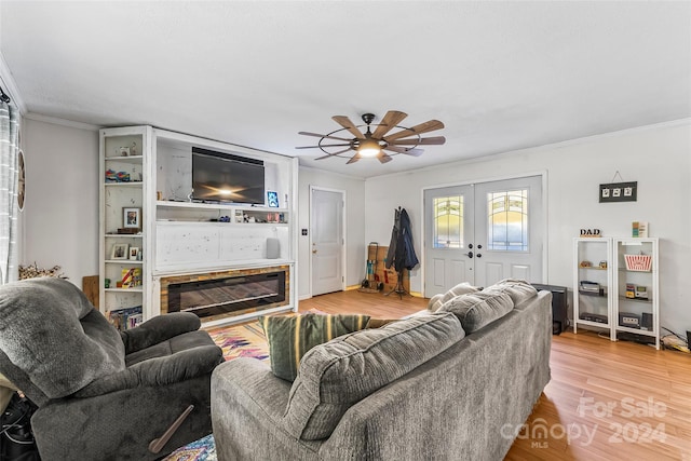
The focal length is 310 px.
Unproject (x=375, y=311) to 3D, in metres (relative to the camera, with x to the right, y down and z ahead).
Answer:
(0.45, 1.23, 4.72)

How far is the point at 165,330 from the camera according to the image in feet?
7.32

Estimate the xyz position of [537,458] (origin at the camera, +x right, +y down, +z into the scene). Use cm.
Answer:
(106, 126, 172)

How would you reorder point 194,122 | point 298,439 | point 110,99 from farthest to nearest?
point 194,122
point 110,99
point 298,439

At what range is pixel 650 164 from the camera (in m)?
3.42

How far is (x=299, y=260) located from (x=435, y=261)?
236 cm

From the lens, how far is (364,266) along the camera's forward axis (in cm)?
649

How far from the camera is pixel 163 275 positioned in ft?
11.5

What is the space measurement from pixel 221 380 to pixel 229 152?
3.49 meters

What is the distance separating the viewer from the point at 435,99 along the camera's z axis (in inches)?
107

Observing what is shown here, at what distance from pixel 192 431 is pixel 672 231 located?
4.70 meters

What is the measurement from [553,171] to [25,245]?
6.09 metres

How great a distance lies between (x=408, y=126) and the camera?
3.34 meters

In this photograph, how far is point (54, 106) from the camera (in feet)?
9.59

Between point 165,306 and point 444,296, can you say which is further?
point 165,306

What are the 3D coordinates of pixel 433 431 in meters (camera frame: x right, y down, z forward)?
(0.28, 0.65, 1.00)

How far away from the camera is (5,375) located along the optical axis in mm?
1258

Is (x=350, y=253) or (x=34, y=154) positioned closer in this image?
(x=34, y=154)

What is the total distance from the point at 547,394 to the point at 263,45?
3.18m

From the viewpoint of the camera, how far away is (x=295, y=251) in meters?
4.70

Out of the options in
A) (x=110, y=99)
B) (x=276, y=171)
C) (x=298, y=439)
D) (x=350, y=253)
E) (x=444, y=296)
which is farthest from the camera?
(x=350, y=253)

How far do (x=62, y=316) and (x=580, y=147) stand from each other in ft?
16.7
